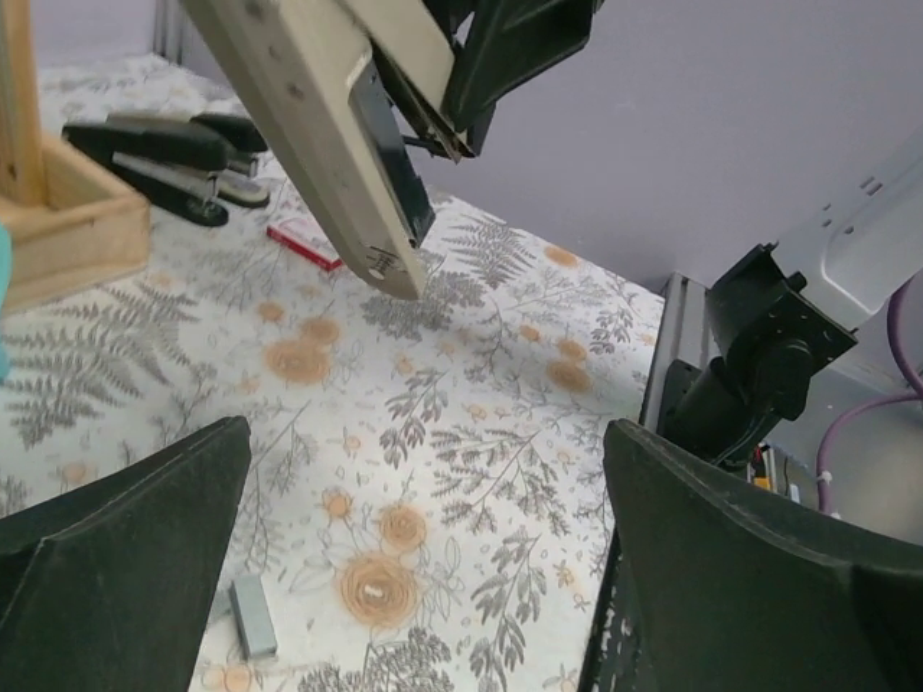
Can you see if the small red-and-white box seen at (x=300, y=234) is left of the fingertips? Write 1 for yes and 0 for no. 1
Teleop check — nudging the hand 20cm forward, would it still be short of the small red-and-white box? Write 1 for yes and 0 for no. 1
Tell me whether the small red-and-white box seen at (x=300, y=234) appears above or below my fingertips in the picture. above
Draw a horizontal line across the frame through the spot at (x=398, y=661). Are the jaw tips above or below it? above
